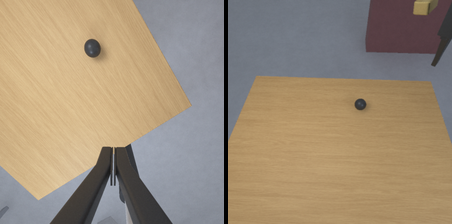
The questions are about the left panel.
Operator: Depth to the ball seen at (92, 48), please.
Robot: 27.9 centimetres.
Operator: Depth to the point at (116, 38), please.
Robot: 31.1 centimetres.
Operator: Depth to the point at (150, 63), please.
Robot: 32.4 centimetres.
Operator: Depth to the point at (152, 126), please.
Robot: 37.1 centimetres.
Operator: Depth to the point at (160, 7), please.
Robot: 94.5 centimetres.
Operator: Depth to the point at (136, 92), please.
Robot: 34.5 centimetres.
